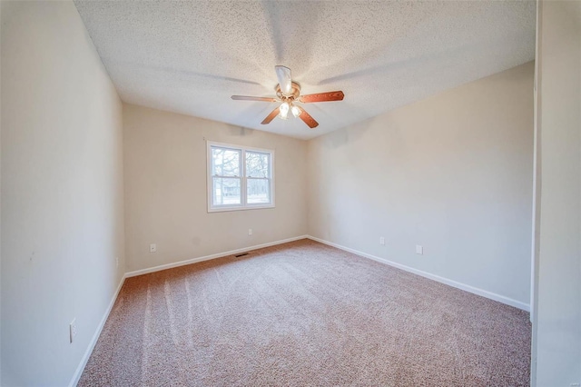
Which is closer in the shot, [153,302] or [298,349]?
[298,349]

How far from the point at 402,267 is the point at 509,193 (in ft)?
5.16

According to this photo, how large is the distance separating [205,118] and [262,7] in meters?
2.41

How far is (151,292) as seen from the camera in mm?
2328

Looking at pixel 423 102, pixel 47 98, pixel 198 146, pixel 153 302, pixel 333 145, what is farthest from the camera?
pixel 333 145

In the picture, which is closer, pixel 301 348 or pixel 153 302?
pixel 301 348

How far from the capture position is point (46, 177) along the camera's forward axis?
40.4 inches

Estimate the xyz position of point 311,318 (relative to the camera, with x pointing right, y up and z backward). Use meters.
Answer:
(0.21, -1.22, -1.87)

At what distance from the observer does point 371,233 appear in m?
3.38

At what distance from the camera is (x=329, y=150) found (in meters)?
4.14

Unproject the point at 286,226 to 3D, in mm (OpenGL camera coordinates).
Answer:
(-94, -766, -4426)

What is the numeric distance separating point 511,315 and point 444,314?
0.62m

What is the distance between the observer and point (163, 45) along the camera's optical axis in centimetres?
165

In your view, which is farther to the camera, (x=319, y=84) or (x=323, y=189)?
(x=323, y=189)

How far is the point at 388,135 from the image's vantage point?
3061mm

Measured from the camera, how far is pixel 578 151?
0.70 metres

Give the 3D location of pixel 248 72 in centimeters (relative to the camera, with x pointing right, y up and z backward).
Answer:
(-44, 126, -200)

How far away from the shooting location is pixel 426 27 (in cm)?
149

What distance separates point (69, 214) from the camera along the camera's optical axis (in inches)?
49.0

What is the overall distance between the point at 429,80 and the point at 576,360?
250 centimetres

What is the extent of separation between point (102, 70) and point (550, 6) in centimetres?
309

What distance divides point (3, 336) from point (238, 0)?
6.73 feet

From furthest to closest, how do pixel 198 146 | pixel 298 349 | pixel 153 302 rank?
pixel 198 146 > pixel 153 302 > pixel 298 349
